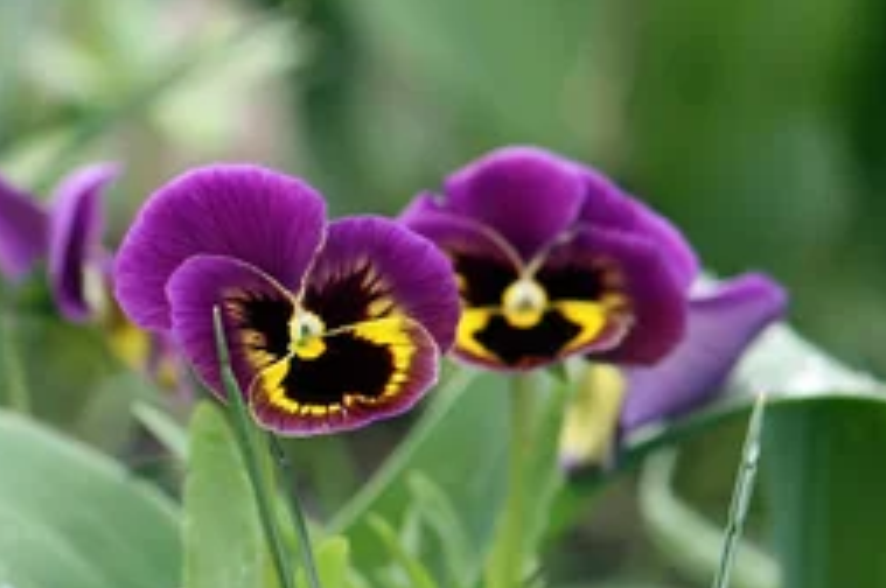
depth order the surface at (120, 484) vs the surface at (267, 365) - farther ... the surface at (120, 484)
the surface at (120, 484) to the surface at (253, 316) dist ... 6 inches
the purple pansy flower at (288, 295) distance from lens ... 17 inches
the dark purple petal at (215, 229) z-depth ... 17 inches
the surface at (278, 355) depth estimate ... 17 inches
